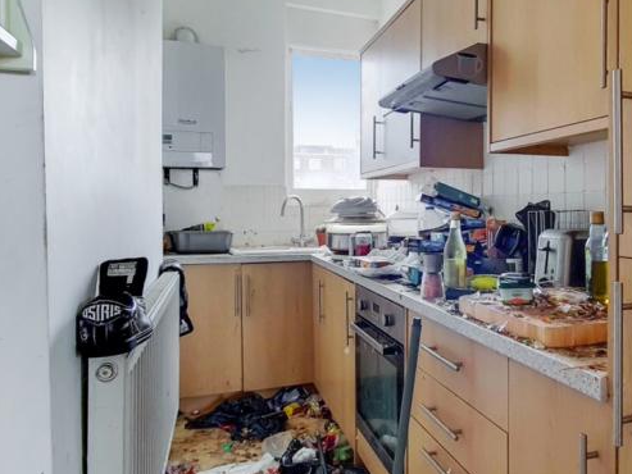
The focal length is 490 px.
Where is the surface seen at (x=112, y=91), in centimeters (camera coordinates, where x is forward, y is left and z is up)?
(133, 48, 37)

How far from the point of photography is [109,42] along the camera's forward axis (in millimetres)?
1302

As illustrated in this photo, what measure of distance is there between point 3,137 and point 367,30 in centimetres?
336

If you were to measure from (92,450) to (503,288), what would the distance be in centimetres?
95

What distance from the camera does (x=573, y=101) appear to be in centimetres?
112

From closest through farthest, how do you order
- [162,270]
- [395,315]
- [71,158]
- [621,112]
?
[621,112] → [71,158] → [395,315] → [162,270]

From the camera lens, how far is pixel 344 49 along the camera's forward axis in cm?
368

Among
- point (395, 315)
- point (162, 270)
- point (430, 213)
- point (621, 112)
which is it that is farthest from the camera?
point (430, 213)

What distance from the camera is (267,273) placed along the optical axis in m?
3.09

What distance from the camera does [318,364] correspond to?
3.00m

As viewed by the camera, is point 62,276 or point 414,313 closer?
point 62,276

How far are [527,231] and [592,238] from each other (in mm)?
447

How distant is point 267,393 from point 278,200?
1327 millimetres

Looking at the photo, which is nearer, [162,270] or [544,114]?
[544,114]

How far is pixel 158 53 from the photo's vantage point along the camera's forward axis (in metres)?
2.32

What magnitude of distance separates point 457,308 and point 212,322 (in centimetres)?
200

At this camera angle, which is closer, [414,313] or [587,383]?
[587,383]

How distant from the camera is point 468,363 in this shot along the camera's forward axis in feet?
3.99

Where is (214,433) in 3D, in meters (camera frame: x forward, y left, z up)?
(2.73, 0.48, -1.01)

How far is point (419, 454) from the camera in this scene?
4.92ft

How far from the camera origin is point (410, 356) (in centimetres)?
136

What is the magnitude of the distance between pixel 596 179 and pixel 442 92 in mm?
663

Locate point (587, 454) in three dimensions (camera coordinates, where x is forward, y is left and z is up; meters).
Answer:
(0.83, -0.50, -0.39)
